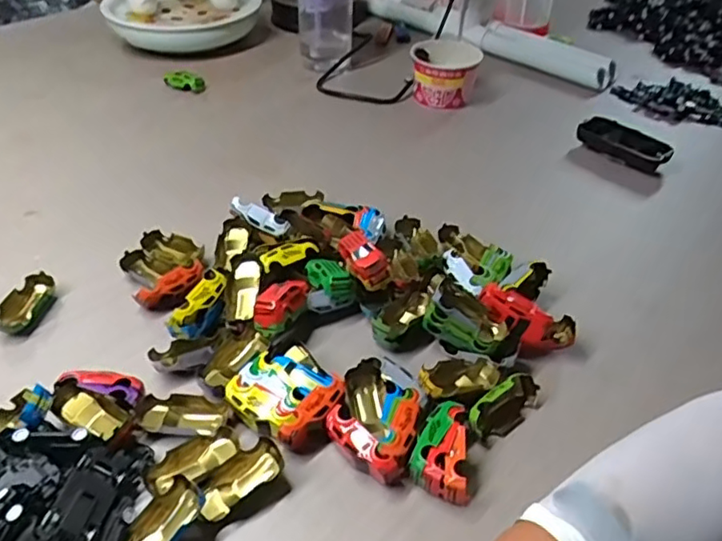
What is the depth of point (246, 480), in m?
0.397
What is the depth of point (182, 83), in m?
0.859
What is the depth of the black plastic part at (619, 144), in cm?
70.9
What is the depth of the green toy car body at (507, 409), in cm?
45.1
